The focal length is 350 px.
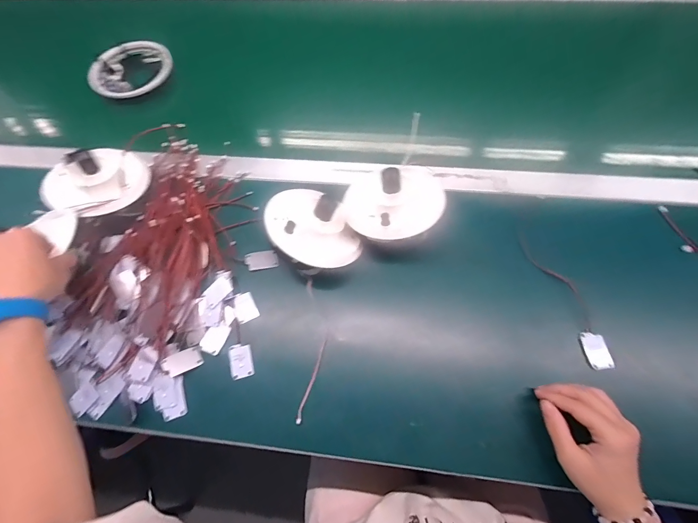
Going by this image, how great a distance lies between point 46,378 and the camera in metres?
0.290

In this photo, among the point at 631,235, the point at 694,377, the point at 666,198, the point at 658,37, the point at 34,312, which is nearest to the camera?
the point at 34,312

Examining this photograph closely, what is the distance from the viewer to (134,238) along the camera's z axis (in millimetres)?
478

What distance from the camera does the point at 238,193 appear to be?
51.2cm

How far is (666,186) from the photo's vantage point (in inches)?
19.70

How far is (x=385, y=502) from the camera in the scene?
1.521ft

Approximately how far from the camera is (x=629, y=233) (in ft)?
1.504

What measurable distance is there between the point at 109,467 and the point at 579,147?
1.918 metres

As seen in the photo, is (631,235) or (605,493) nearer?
(605,493)

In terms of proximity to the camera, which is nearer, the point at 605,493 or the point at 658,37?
the point at 605,493

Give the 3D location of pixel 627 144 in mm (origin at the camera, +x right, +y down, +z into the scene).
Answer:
(1115, -473, 1403)

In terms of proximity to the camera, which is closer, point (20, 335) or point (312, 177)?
point (20, 335)

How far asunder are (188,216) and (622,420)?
0.541m

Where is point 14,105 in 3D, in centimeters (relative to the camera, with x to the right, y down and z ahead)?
(-118.6, -55.3, 123.4)

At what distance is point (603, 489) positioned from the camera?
309 millimetres

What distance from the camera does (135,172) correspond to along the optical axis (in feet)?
1.605

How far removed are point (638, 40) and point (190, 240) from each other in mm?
1193

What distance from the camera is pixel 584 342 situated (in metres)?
0.402

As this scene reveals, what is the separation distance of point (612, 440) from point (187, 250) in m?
0.501

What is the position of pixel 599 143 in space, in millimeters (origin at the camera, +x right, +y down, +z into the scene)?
(997, -470, 1390)

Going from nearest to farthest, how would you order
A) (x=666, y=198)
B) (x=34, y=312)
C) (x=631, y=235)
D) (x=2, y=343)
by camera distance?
(x=2, y=343)
(x=34, y=312)
(x=631, y=235)
(x=666, y=198)

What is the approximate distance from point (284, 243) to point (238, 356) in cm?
14.9

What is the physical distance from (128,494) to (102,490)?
0.057m
